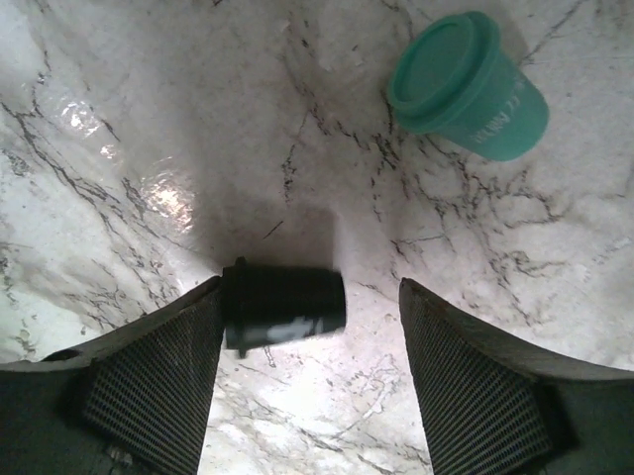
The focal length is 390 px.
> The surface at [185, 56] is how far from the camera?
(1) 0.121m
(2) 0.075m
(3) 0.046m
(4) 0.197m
(1) 0.121m
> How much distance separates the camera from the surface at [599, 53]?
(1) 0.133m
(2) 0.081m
(1) 0.133m
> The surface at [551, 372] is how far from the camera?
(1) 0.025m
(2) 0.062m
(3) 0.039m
(2) 0.062m
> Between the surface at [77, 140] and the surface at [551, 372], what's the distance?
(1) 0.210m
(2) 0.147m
(2) 0.147m
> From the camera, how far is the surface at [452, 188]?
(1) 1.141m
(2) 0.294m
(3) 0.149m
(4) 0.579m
(3) 0.149m
